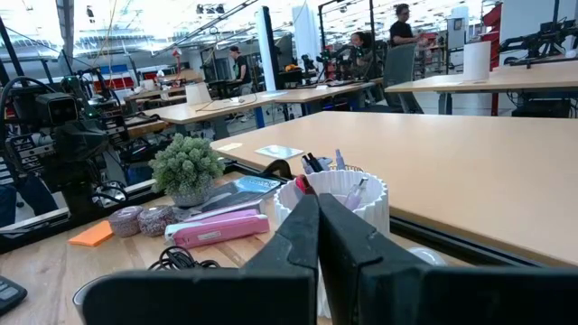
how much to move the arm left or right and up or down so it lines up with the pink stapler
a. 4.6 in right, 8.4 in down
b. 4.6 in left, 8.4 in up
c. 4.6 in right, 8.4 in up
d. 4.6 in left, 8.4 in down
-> d. 4.6 in left, 8.4 in down
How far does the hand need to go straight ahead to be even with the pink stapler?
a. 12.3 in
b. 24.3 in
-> a. 12.3 in
